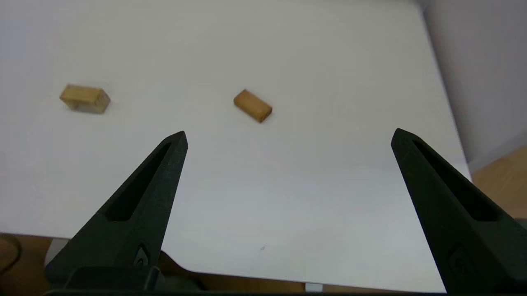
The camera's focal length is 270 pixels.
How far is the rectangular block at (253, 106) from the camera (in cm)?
45.2
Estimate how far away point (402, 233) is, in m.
0.347
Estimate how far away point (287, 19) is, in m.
0.561
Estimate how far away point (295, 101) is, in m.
0.451
